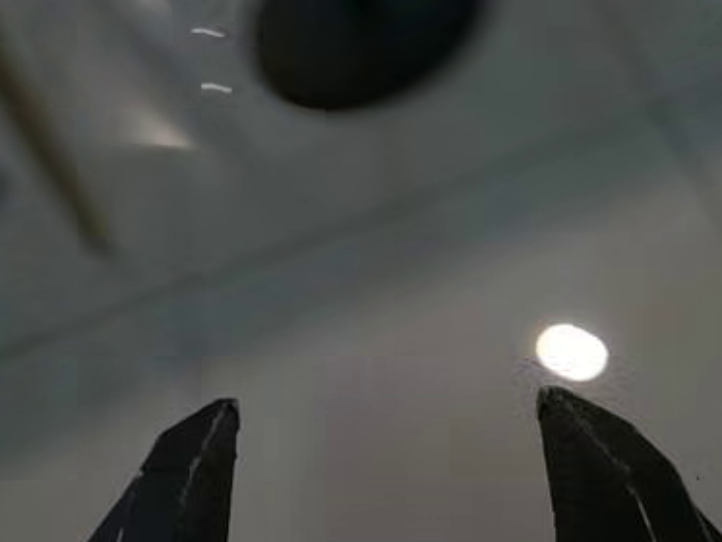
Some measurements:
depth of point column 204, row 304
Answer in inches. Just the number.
38
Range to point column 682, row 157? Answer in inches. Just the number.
35
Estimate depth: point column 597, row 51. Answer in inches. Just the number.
38
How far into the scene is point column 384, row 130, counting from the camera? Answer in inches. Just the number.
40
